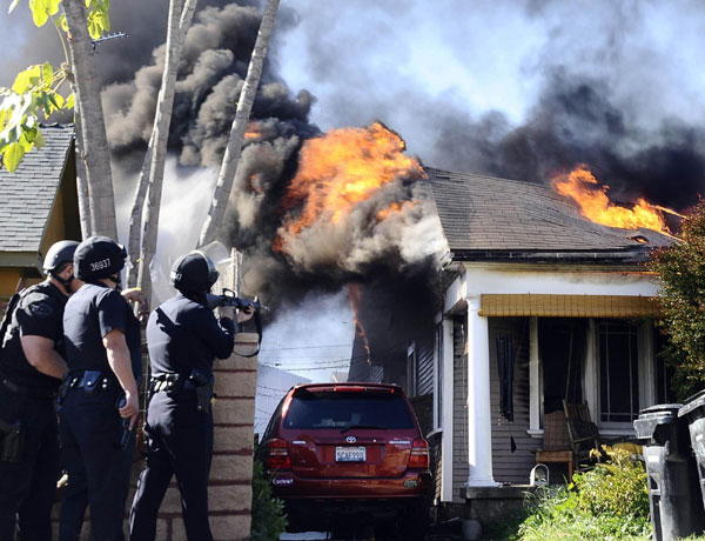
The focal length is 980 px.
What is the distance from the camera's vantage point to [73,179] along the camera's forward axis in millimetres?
15508

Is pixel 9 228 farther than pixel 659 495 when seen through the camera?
Yes

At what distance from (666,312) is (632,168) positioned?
8884 millimetres

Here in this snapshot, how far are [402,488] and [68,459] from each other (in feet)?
14.6

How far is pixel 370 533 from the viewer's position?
1124 centimetres

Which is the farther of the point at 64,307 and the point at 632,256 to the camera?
the point at 632,256

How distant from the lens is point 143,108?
15008mm

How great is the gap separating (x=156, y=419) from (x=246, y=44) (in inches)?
452

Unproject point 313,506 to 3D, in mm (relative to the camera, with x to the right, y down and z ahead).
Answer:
(-361, 2159, 9016)

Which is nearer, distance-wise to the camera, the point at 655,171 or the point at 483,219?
the point at 483,219

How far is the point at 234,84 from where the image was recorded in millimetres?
14672

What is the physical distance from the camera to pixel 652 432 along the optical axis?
7750mm

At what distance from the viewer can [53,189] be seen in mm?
13664

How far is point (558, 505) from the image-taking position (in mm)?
9898

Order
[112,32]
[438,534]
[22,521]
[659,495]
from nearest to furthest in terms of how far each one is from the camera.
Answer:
[22,521], [659,495], [438,534], [112,32]

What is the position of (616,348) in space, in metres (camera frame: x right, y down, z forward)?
(3.81, 1.13, 14.21)

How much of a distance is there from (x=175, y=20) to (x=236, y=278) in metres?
3.02

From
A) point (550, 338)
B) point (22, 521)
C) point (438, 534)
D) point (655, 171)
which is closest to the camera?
point (22, 521)

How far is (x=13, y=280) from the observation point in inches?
503

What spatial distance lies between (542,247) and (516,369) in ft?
7.00

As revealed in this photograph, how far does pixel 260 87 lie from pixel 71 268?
10366 mm

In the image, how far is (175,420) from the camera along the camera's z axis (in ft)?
17.8

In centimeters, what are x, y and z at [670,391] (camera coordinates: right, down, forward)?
(448, 170, 1386)
